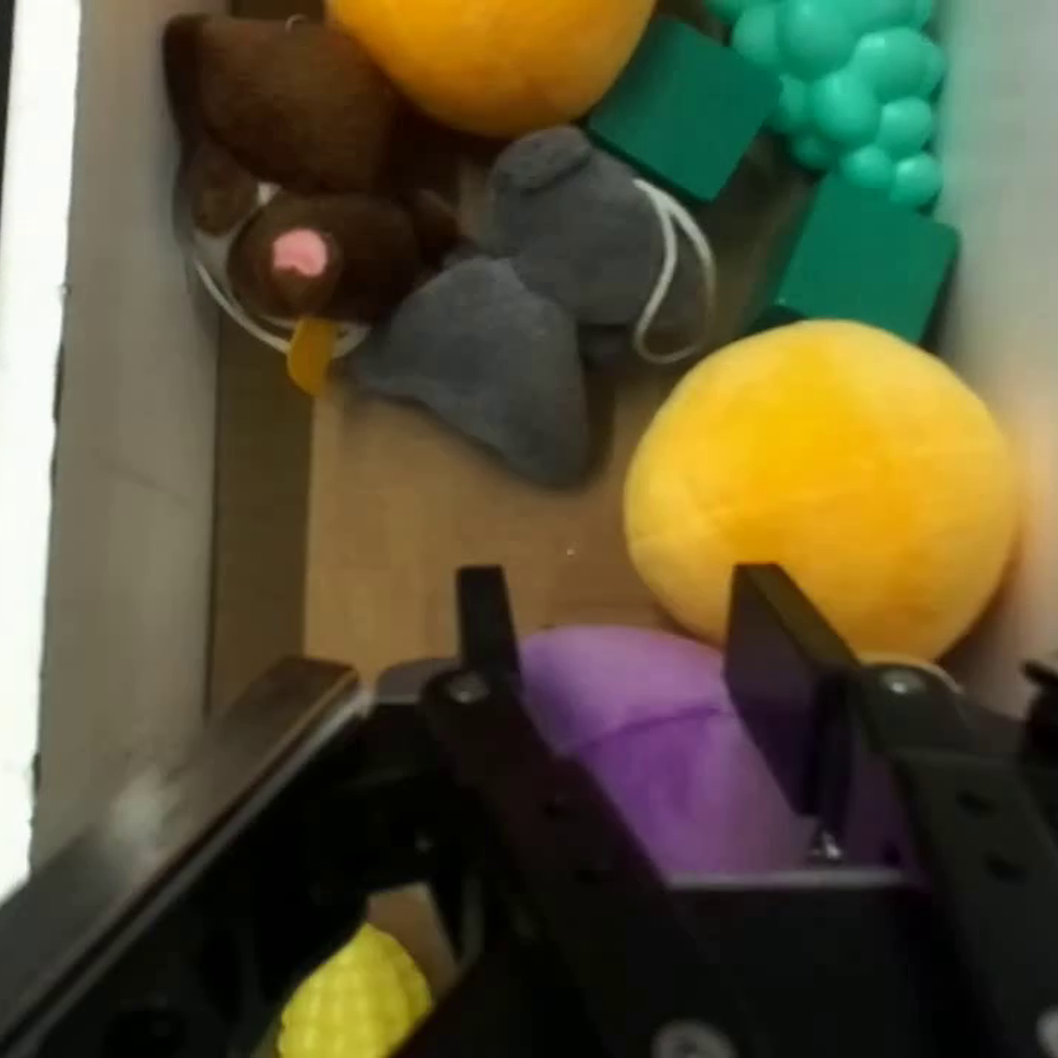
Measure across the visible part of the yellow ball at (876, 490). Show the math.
Real span ≈ 6.7 cm
Opposite edges: (628, 466), (1026, 506)
Span in pixels = √((1026 - 628)² + (506 - 466)²) = 400 px
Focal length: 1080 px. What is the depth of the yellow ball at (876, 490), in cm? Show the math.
Depth = focal length × real span / span in pixels = 1080 × 6.7 / 400 = 18.1 cm
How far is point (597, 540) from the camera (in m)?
0.23
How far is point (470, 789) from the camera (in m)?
0.11
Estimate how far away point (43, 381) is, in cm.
16.8
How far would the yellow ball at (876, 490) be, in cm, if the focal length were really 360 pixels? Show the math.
Depth = focal length × real span / span in pixels = 360 × 6.7 / 400 = 6.0 cm
